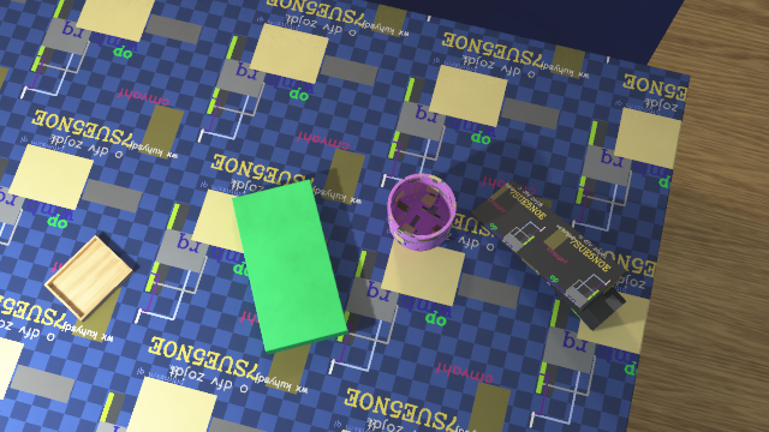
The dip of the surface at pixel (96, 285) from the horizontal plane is 0°.
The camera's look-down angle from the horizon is 72°.
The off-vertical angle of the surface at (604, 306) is 90°.
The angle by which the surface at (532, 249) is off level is 23°.
